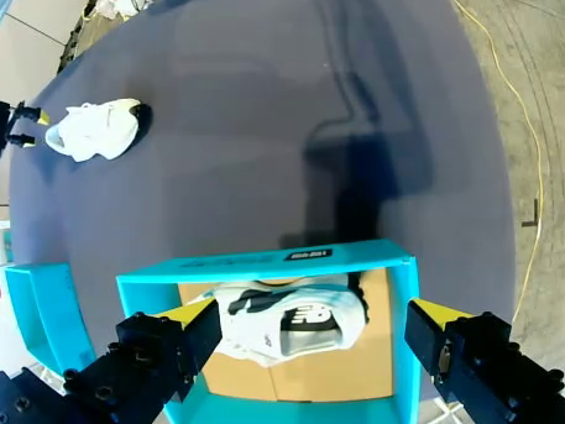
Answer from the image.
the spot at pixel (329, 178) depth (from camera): 0.377 m.
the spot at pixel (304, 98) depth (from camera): 0.384 m.
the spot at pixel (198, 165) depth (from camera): 0.425 m.
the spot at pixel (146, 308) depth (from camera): 0.342 m.
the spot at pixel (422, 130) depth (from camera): 0.344 m.
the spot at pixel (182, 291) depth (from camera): 0.432 m.
